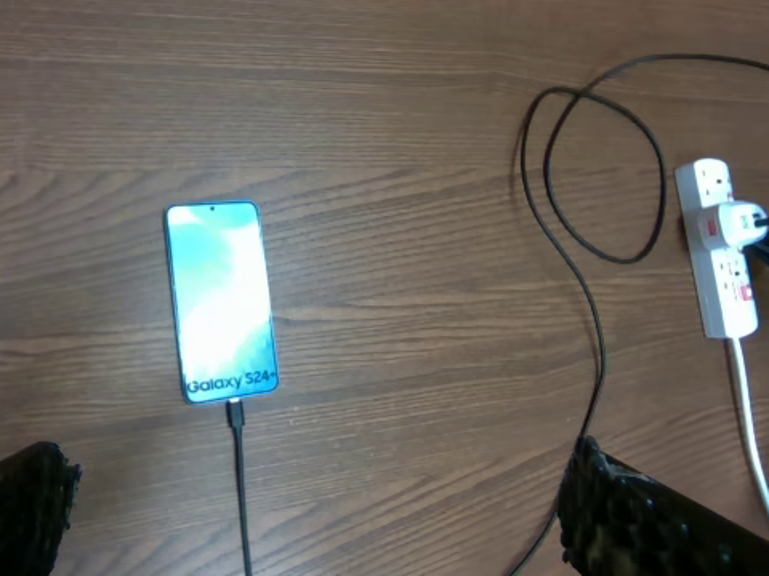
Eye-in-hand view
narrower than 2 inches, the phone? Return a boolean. false
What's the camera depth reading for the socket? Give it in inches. 22.9 inches
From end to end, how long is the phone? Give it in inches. 6.1 inches
